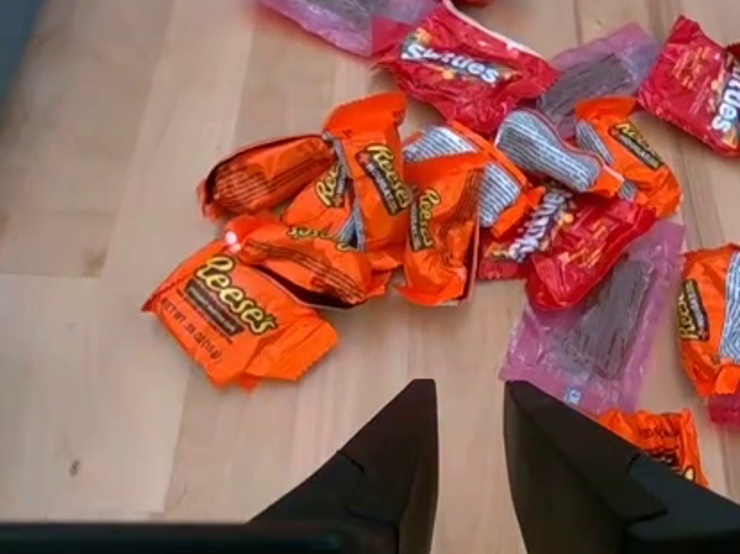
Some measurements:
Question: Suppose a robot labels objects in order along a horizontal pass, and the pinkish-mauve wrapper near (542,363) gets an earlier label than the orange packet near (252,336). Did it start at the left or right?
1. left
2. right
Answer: 2.

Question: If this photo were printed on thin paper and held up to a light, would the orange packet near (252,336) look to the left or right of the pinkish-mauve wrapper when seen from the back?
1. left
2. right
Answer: 2.

